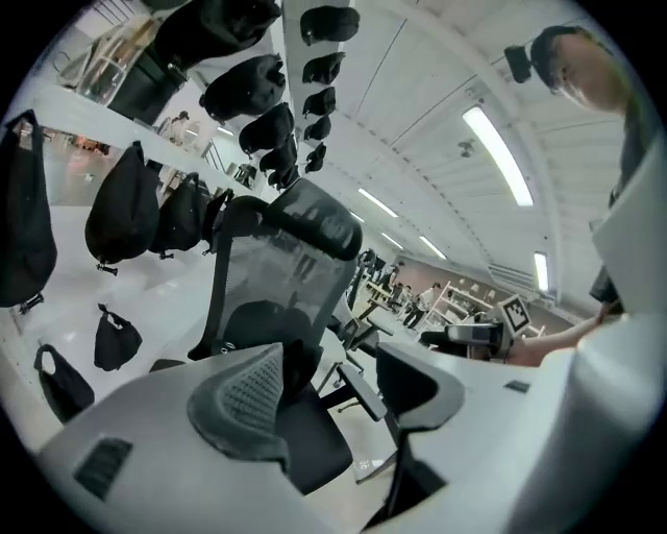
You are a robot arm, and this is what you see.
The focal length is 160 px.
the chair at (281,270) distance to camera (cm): 50
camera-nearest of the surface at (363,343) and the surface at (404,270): surface at (363,343)
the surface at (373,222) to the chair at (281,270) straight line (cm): 501
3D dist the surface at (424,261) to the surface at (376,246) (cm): 173
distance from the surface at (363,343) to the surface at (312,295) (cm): 94
